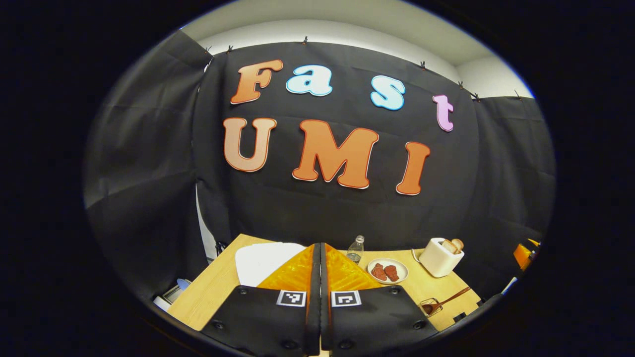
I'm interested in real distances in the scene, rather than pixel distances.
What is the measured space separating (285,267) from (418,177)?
0.82m

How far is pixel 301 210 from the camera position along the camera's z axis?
775mm

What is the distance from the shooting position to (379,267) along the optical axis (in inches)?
22.57

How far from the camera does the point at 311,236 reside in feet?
2.62

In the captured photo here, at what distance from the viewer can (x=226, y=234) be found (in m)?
0.95

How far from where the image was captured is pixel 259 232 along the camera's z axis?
2.783ft

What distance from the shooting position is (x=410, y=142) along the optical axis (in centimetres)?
67.2

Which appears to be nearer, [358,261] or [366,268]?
[358,261]

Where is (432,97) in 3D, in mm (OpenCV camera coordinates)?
(669, -539, 612)

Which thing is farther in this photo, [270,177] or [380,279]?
[270,177]

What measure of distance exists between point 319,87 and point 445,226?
1.19m

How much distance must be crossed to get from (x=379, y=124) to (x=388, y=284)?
80.6cm

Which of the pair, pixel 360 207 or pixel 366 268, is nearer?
pixel 366 268

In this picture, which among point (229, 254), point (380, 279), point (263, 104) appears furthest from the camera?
point (263, 104)

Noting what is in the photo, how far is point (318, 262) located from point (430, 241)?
30.81 inches

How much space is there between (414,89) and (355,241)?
0.92 meters

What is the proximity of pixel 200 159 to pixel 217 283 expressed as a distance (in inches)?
30.24

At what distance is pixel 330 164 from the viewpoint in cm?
70.7

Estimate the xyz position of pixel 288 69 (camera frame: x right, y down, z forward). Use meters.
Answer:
(-0.148, -0.662, 0.630)

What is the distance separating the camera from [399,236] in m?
0.76

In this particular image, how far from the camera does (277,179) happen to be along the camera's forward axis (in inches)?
29.68

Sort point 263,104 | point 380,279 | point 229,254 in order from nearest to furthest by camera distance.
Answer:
point 380,279 → point 229,254 → point 263,104

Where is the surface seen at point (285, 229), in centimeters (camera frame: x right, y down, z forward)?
(-16.9, 30.7, 80.7)
